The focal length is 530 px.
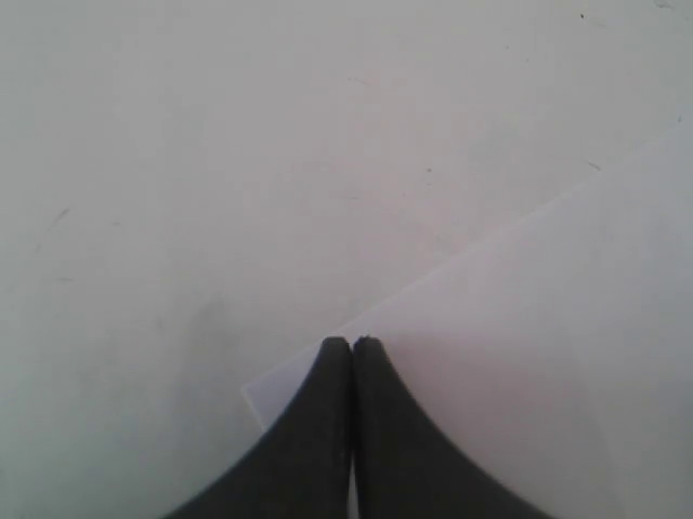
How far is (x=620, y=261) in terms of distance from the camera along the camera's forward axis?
0.20 metres

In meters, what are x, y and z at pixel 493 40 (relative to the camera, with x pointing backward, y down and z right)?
(-0.227, -0.082, 0.063)

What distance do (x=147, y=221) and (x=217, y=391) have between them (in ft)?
0.14

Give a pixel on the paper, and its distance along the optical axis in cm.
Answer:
[519,356], 16.1 cm

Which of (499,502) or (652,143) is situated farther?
(652,143)

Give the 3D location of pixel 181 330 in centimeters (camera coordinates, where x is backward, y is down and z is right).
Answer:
(-11.9, 2.1, -3.6)

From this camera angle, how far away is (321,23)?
182 millimetres

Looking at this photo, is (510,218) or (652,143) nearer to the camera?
(510,218)

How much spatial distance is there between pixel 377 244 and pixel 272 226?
0.105ft

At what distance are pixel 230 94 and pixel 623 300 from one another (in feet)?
0.50

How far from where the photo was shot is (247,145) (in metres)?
0.15

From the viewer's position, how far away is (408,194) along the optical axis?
0.552 ft

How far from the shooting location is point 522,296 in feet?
0.56

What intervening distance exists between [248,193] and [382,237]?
0.136 ft

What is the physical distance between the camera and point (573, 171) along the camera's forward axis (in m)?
0.21

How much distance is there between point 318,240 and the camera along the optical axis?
14.5 cm

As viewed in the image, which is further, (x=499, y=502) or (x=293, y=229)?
(x=293, y=229)

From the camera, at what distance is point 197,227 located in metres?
0.13
